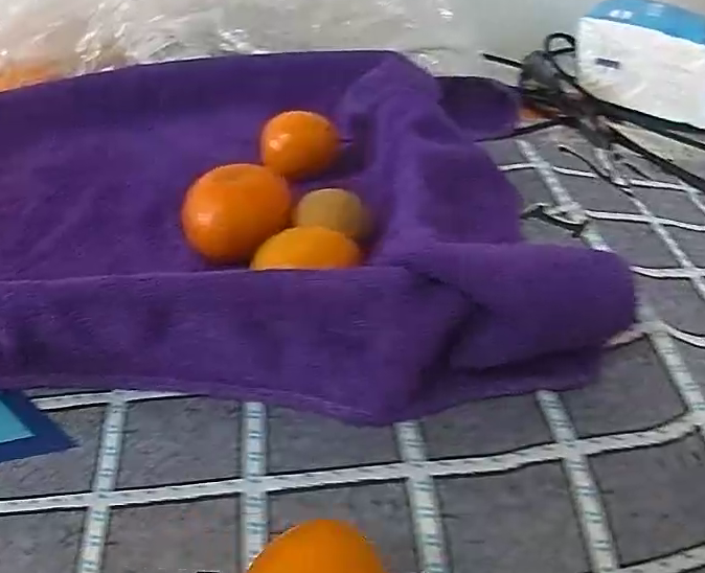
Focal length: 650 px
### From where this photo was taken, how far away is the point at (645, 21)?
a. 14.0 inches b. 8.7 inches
a

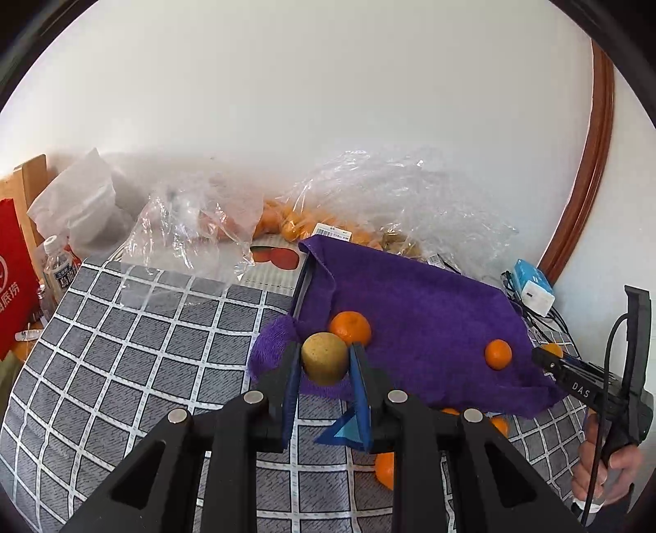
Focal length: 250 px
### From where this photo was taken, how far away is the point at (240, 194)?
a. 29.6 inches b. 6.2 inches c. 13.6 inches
c

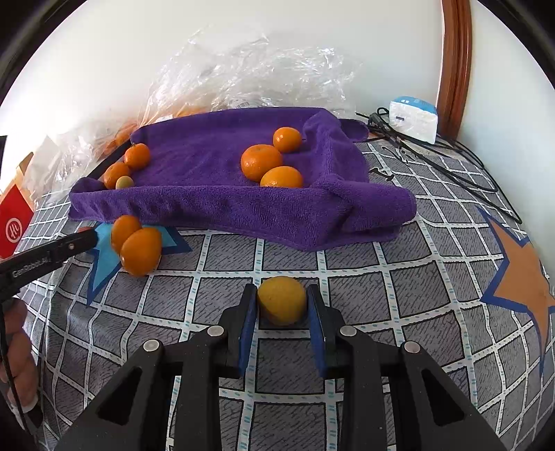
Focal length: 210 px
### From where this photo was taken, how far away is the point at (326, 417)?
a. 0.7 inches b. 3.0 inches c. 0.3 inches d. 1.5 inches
b

